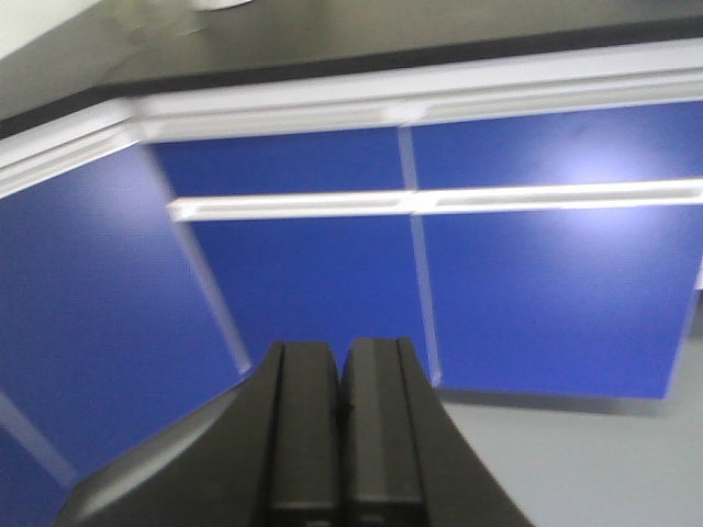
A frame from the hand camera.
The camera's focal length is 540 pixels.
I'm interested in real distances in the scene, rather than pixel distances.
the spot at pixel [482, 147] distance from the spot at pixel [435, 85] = 11.1cm
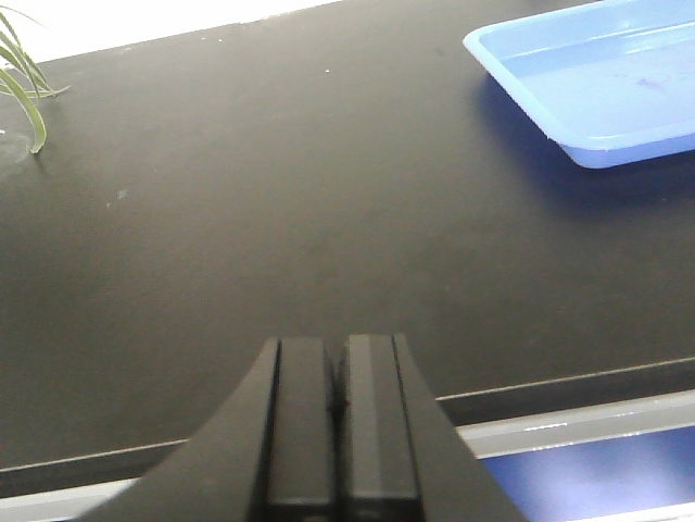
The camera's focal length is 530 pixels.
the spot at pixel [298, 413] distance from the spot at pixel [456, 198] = 29.0cm
